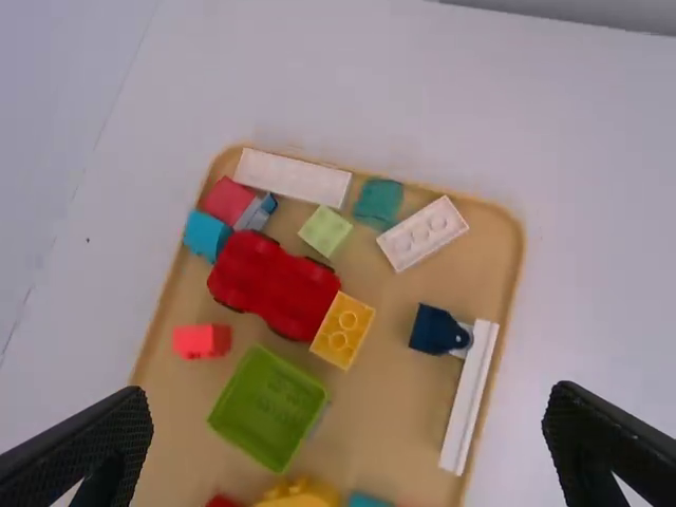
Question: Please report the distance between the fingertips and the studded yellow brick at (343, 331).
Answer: Looks like 0.21 m.

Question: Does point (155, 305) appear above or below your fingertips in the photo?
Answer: In the photo, point (155, 305) is above the fingertips.

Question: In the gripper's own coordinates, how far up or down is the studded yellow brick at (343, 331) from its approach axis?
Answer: It's 0.11 m down.

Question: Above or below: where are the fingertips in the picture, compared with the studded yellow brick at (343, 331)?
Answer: The fingertips appear below the studded yellow brick at (343, 331) in the picture.

